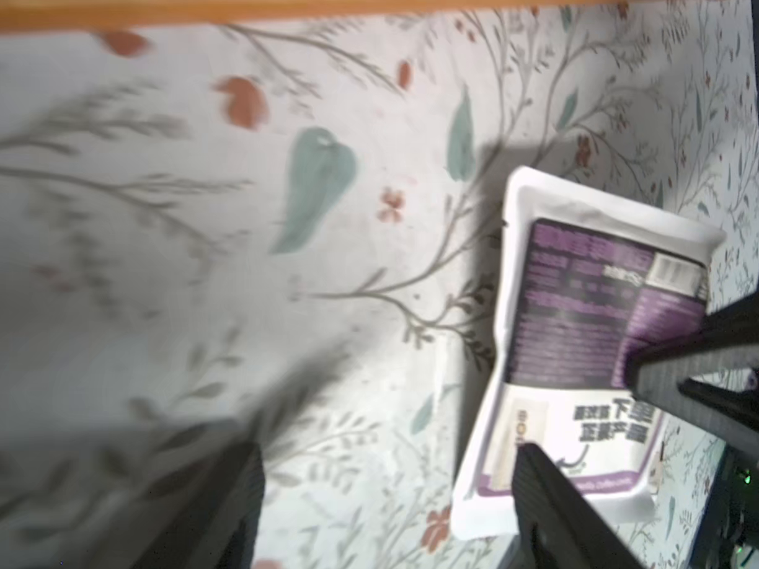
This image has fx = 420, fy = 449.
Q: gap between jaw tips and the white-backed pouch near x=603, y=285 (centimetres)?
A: 10.3 centimetres
